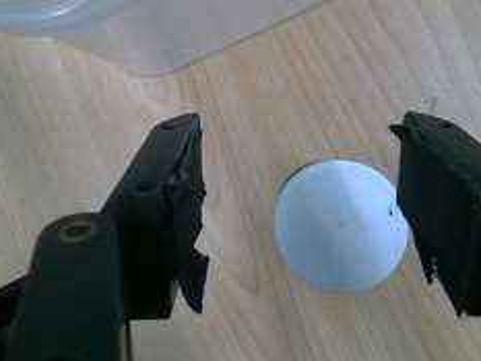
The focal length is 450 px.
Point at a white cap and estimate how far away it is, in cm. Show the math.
Location: (341, 225)
Opposite edges: (342, 159), (342, 293)
Apparent size = 293 - 159 = 134 px
Physical size ~ 4.0 cm
Distance = focal length * physical size / apparent size = 450 * 4.0 / 134 = 13.4 cm
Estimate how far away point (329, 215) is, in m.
0.136
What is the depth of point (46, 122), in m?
0.196
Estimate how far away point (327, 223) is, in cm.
13.5
